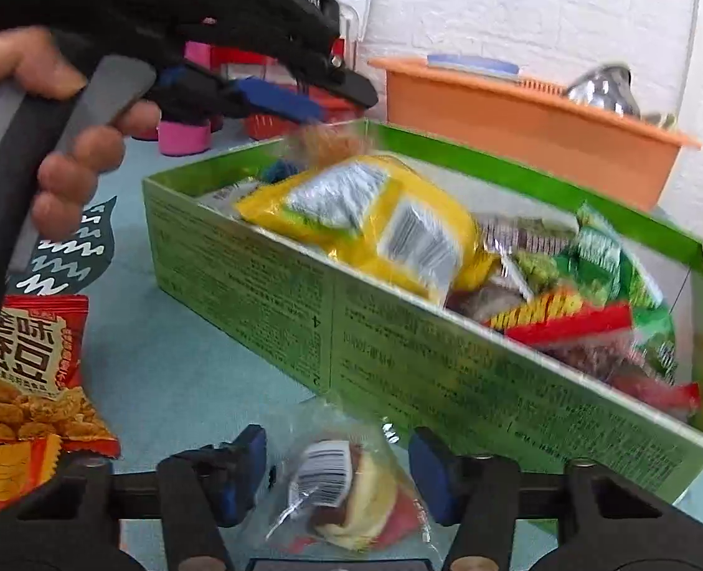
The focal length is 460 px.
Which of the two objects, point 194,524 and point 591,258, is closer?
point 194,524

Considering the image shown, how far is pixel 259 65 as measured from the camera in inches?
23.87

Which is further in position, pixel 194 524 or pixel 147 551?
pixel 147 551

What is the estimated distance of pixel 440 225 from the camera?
0.175 m

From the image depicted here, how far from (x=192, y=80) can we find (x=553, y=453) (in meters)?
0.201

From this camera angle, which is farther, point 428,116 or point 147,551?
point 428,116

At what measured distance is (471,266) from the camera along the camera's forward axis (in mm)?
190

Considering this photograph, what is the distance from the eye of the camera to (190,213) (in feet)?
0.658

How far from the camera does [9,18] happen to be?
0.326 ft

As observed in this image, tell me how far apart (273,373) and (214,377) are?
1.07 inches

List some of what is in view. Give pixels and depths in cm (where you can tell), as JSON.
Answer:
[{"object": "small blurred snack", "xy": [324, 137]}, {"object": "red bag", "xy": [22, 371], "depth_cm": 15.1}, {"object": "green box", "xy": [464, 352], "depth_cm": 13.6}, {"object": "clear-wrapped snack", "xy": [345, 495]}]

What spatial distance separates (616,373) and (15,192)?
0.188 meters

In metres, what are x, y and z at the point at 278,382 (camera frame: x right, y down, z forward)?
(-0.033, 0.043, 0.203)

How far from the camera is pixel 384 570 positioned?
0.054 metres

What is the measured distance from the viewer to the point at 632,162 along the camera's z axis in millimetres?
335

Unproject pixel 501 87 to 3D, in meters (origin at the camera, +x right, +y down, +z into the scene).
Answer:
(0.116, -0.155, 0.325)

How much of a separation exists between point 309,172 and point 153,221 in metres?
0.093

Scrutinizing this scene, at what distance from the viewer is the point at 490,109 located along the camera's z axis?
34.9cm
